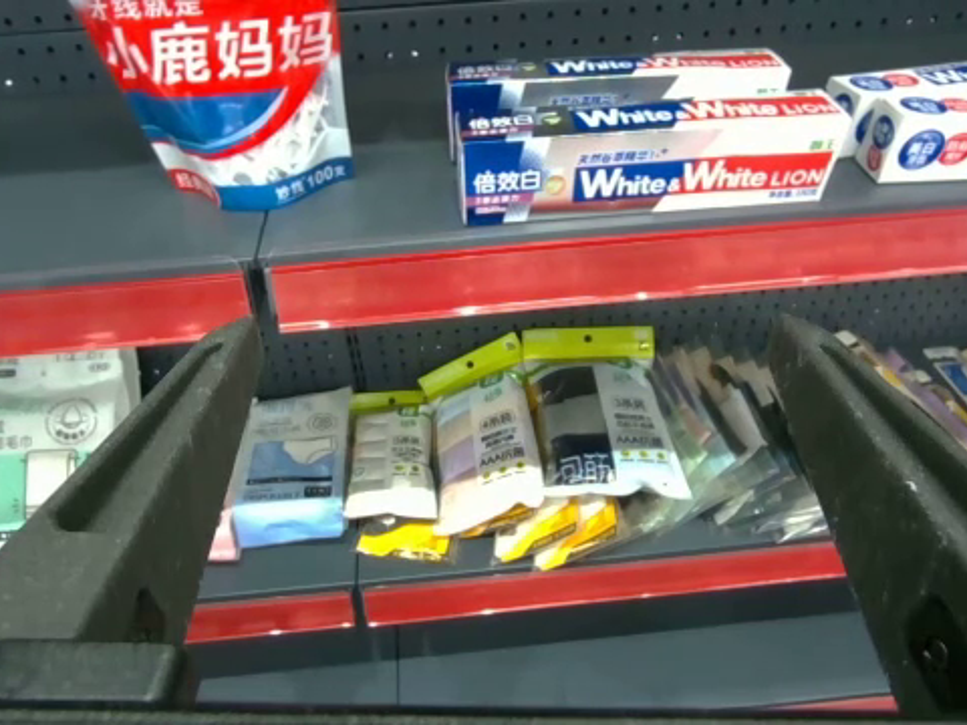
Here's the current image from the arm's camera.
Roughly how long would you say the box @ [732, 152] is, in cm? About 22.3 cm, I think.
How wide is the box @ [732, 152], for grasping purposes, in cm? Just about 6.2 cm.
